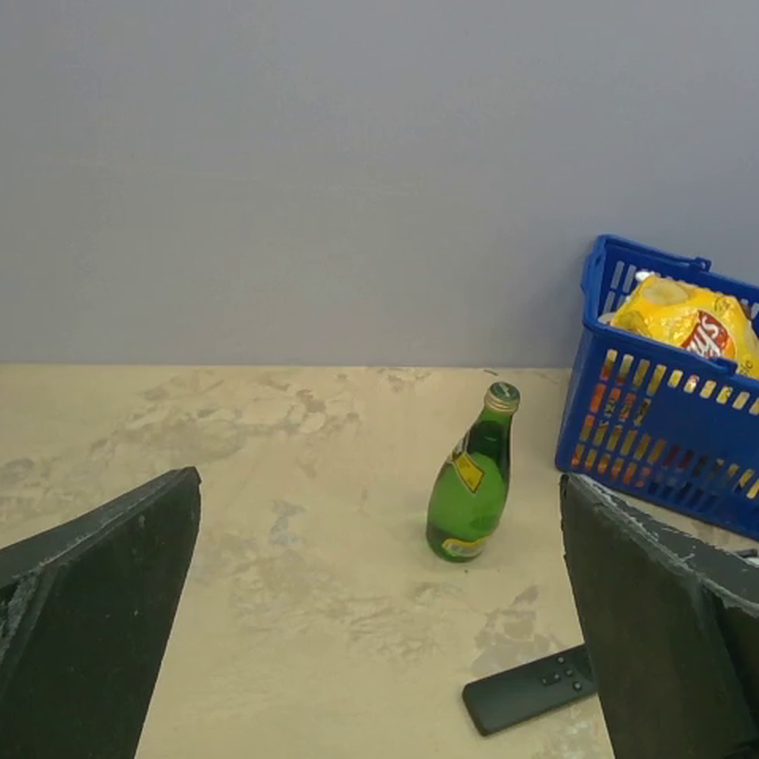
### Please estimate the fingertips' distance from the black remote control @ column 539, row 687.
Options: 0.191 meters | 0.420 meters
0.420 meters

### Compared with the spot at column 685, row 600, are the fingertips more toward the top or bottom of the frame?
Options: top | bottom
top

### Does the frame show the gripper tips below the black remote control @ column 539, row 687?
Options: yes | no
no

